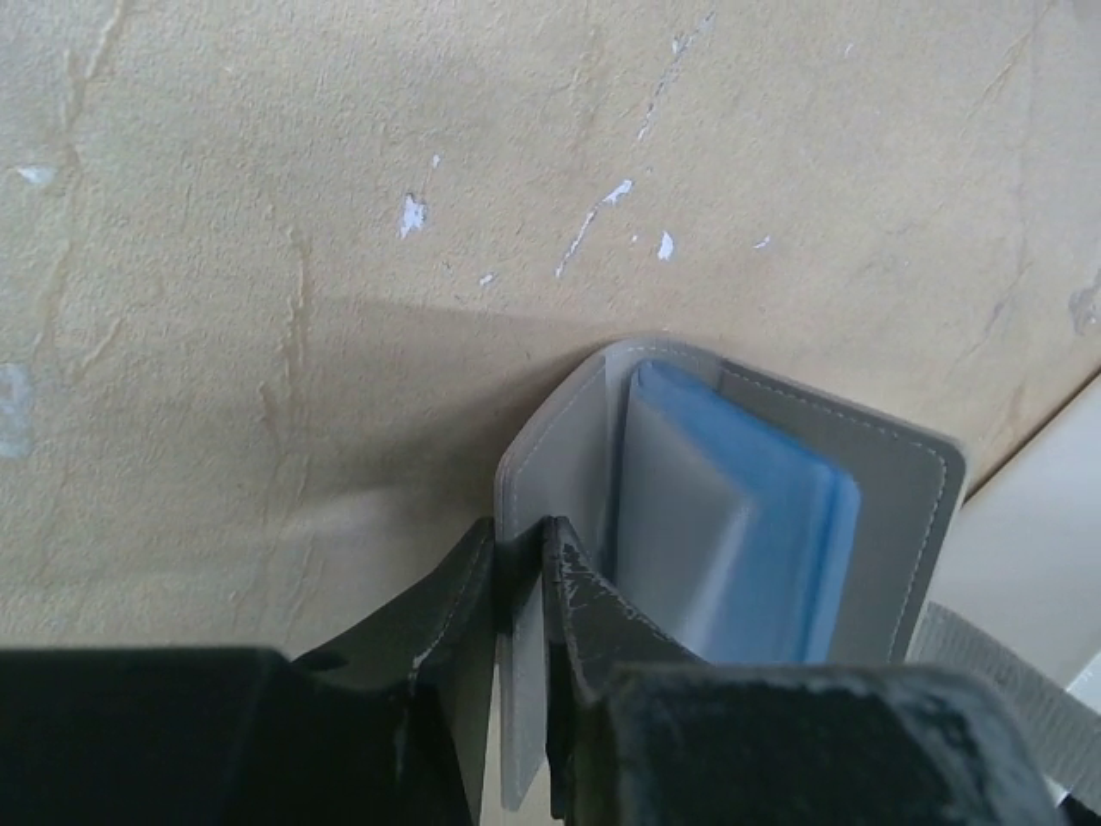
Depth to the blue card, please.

5.8 in

